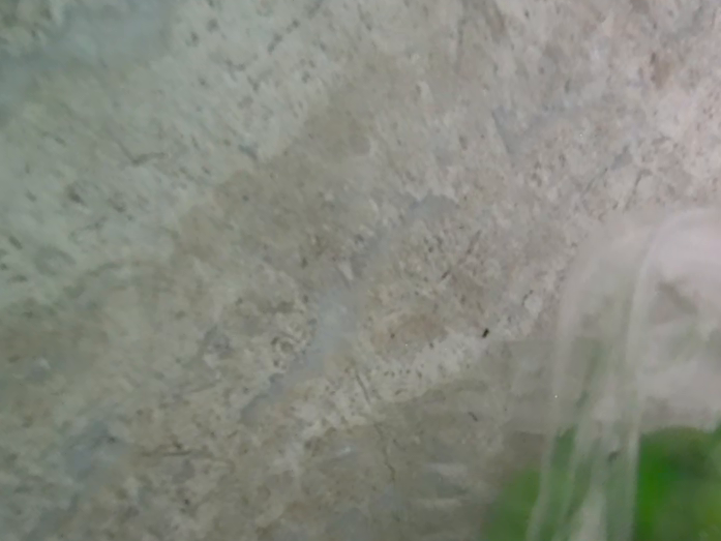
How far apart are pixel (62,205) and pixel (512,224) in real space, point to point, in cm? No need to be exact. Around 7cm.
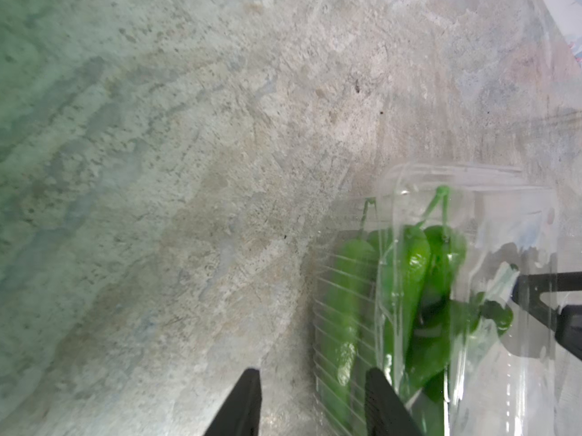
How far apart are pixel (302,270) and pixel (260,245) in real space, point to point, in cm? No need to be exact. Around 3cm.
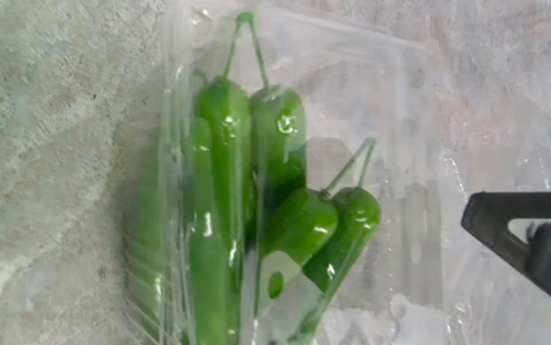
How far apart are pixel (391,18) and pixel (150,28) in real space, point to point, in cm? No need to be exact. Around 20cm.
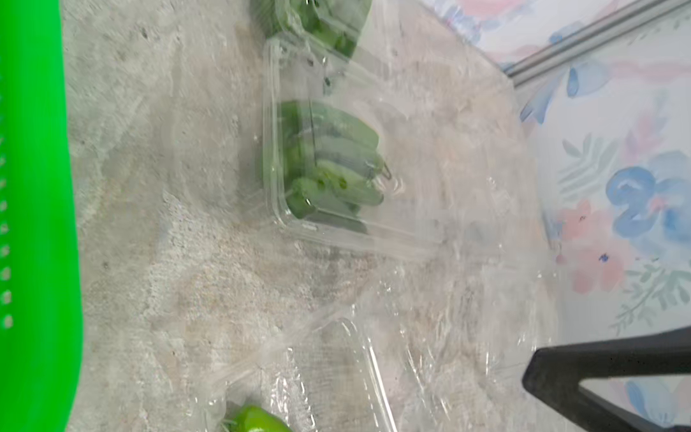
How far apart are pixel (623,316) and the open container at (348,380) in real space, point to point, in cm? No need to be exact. Around 57cm.
